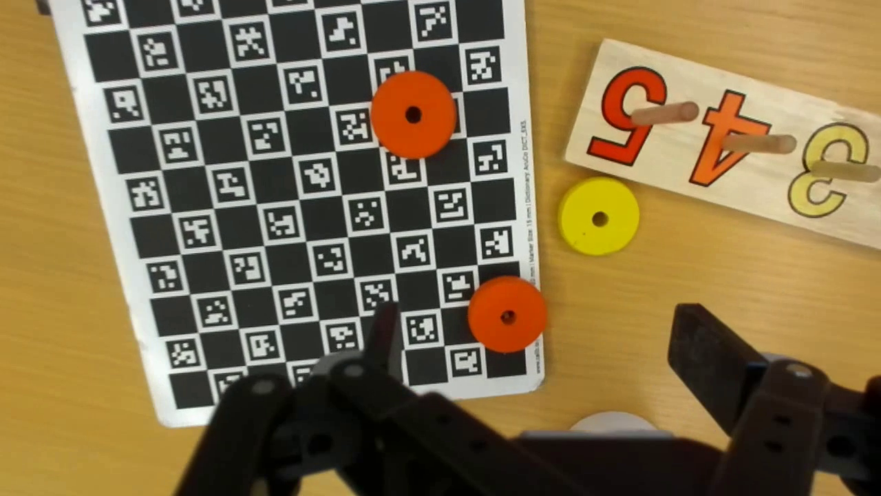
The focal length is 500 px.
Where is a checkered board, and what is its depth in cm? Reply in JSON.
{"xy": [279, 226], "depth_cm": 23.8}
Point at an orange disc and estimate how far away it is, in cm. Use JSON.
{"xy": [506, 307], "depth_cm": 23.7}
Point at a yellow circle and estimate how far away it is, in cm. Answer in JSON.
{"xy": [597, 207], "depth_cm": 23.2}
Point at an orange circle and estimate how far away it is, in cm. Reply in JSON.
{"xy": [414, 131], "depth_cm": 21.8}
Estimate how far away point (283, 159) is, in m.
0.231
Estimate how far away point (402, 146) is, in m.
0.220
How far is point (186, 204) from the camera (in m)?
0.236
